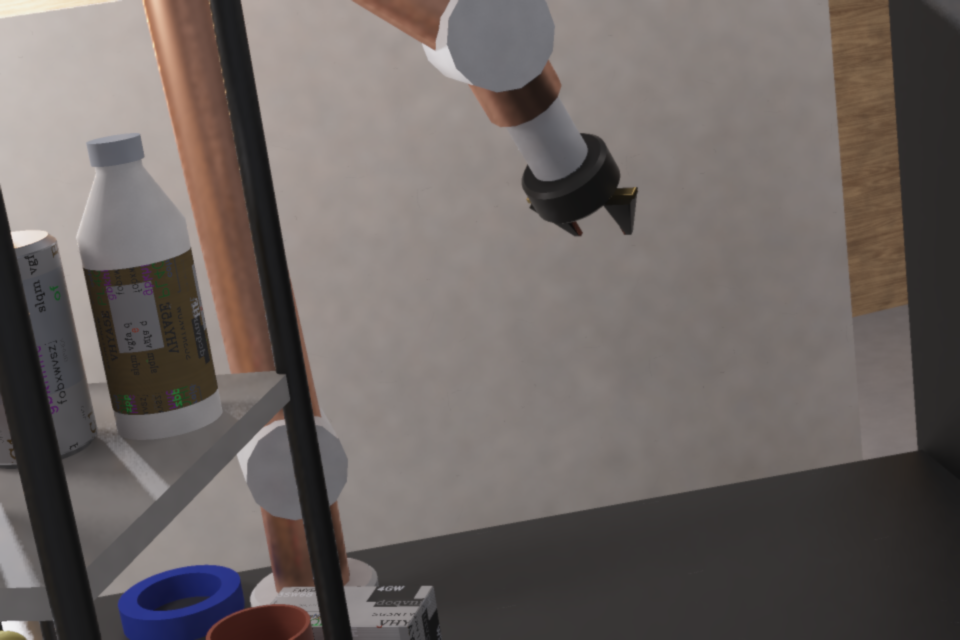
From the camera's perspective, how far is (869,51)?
403.8cm

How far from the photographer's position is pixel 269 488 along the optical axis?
1.25m

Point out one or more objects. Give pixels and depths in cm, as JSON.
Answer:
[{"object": "bottle", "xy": [145, 298], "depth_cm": 84.8}]

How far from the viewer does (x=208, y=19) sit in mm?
1172

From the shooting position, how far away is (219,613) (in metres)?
1.34

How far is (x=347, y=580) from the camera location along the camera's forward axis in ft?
4.33

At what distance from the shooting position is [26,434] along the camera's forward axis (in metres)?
0.66

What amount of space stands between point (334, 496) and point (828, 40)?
76.3cm

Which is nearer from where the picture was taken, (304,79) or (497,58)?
(497,58)

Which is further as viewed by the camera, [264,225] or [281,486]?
[281,486]

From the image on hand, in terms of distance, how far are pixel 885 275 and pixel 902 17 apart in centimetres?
290.7

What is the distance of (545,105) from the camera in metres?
1.20

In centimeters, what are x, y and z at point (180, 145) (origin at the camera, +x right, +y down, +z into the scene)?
(-23.5, -13.7, 120.5)

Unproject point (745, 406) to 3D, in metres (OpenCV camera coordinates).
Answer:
(0.300, 0.098, 1.735)

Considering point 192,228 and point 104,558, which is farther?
point 192,228

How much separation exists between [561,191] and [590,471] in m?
0.56

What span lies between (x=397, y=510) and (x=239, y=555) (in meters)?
0.18

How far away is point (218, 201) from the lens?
1.20 metres
